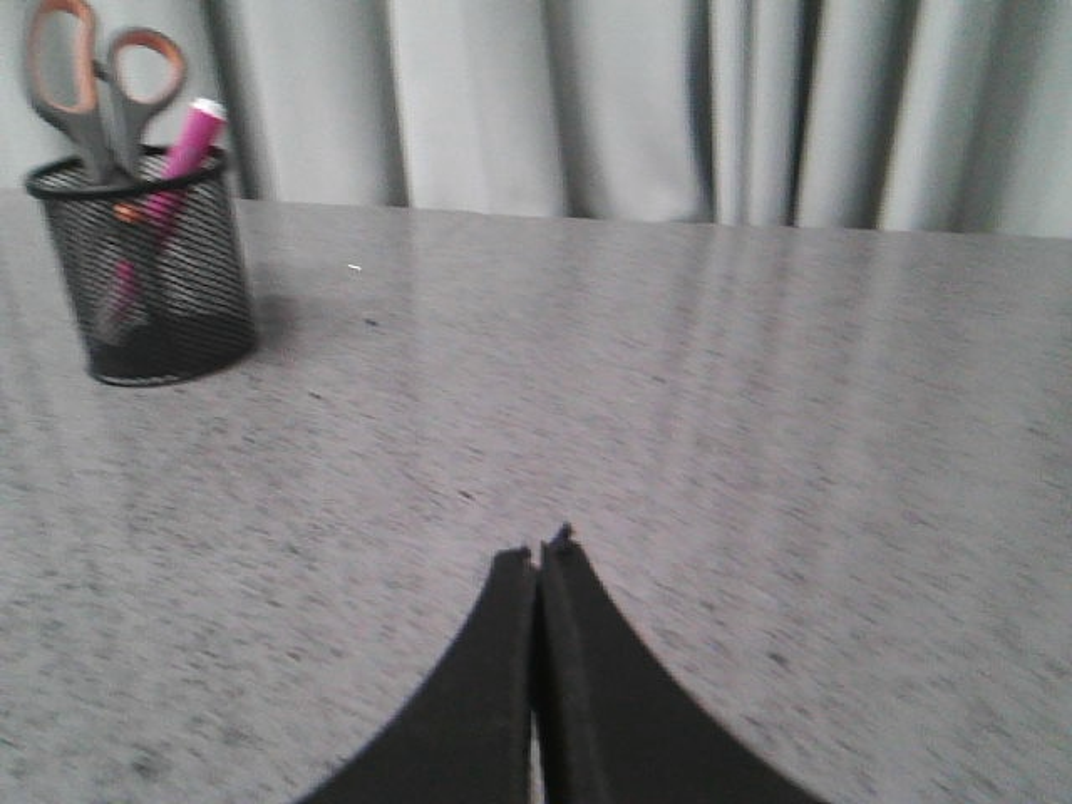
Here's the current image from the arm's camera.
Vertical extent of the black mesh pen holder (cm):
9
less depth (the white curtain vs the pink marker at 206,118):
pink marker
